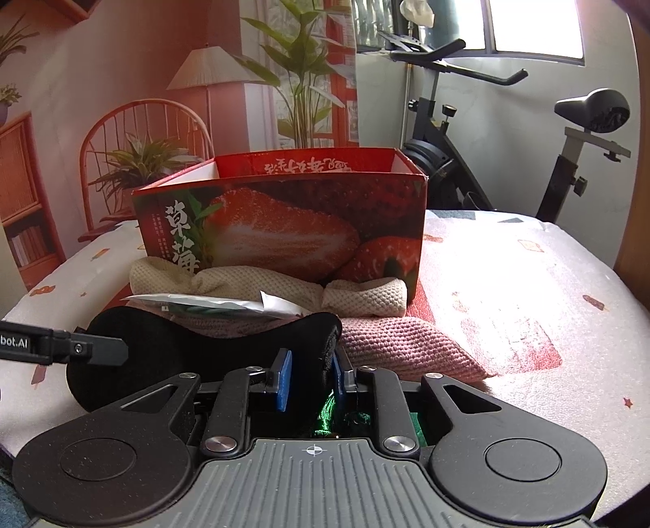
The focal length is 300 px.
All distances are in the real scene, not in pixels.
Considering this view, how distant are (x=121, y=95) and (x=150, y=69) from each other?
0.364 ft

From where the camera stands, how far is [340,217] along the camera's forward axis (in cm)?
26.8

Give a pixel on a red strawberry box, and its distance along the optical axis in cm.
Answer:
[284,219], 27.8 cm

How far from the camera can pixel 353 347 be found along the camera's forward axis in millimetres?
210

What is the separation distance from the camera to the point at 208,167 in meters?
0.456

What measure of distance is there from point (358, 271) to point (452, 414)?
0.233m

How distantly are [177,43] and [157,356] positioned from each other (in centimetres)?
87.8

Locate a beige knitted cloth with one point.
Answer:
(284, 294)

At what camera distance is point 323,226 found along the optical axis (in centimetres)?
27.6

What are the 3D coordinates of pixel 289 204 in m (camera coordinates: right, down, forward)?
(-0.019, -0.072, 0.269)

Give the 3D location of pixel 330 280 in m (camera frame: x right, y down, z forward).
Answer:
(0.020, -0.004, 0.303)

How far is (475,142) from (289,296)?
1.255 m

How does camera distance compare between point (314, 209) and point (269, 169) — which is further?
point (269, 169)

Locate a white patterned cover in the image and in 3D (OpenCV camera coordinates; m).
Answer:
(528, 292), at (0.261, 0.010, 0.296)

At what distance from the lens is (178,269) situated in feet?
1.034

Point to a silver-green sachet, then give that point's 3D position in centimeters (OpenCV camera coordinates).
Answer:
(211, 304), at (-7.3, 1.5, 21.6)

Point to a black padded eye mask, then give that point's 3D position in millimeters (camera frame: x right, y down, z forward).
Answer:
[211, 345], at (-62, 38, 181)

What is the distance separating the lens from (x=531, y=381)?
0.191 m

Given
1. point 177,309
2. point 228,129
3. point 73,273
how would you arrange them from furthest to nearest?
point 228,129
point 73,273
point 177,309

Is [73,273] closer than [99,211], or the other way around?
[73,273]

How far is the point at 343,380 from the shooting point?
0.100m

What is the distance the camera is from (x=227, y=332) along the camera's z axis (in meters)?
0.227

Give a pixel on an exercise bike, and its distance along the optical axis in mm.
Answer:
(452, 154), 921 mm
